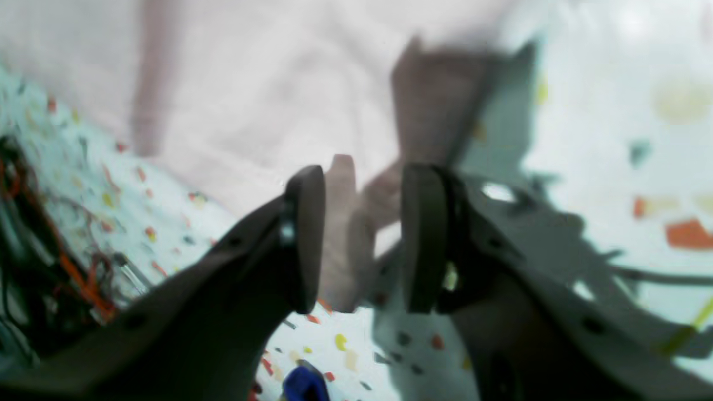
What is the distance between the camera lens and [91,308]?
1.127 ft

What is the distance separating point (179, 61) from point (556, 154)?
0.480ft

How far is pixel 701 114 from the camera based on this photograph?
2.71 inches

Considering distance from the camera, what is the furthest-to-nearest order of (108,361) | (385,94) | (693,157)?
(385,94)
(693,157)
(108,361)

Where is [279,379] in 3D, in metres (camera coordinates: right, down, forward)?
(-0.054, 0.127, 0.241)

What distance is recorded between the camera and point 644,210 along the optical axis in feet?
0.267

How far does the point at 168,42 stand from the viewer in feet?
0.482

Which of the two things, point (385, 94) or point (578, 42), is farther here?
point (385, 94)

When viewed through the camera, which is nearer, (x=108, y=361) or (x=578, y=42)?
(x=108, y=361)

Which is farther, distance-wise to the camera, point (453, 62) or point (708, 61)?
point (453, 62)

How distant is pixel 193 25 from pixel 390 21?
0.083 metres

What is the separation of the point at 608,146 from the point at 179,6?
0.496 ft

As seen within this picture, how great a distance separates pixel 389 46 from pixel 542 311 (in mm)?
80

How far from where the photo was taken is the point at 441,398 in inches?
6.22

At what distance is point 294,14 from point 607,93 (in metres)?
0.091

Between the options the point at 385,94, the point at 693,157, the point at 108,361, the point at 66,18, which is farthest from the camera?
the point at 66,18

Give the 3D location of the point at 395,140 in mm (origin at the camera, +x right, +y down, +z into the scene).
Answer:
(13, -19, 112)

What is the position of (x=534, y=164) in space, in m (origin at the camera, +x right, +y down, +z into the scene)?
(0.048, -0.010, 0.091)

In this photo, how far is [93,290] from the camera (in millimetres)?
341

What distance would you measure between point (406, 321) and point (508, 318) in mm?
82

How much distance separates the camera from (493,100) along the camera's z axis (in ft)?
0.299

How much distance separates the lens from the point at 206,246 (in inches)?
8.12

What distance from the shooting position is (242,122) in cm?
14.5
